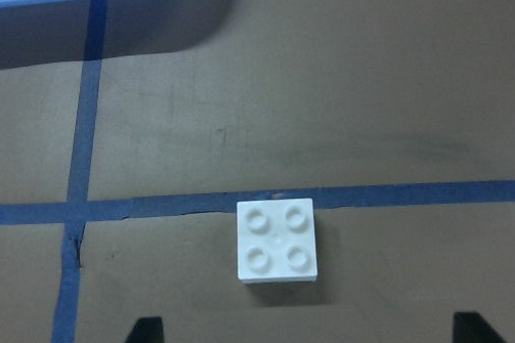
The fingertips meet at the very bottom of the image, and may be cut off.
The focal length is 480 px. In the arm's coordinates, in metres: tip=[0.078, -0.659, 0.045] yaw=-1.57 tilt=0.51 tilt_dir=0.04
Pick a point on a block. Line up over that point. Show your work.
Block: at (275, 238)
Going straight down, the gripper lands at: (302, 332)
Error right in the picture ≈ -0.010 m
Error up in the picture ≈ 0.036 m
Picture right, in the arm's axes = (cos(yaw), sin(yaw)) = (cos(-1.57), sin(-1.57)) = (0.001, -1.000)
Picture up, in the arm's axes = (-sin(yaw), cos(yaw)) = (1.000, 0.001)
Move = error right × picture right + error up × picture up = -0.010 × (0.001, -1.000) + 0.036 × (1.000, 0.001) = (0.036, 0.010) m
New position = tip + move = (0.078, -0.659) + (0.036, 0.010) = (0.114, -0.649) m
Distance to move = √(0.036² + 0.010²) = 0.037 m
Lined up already (within 0.02 m)? 0.037 ≥ 0.02, so no
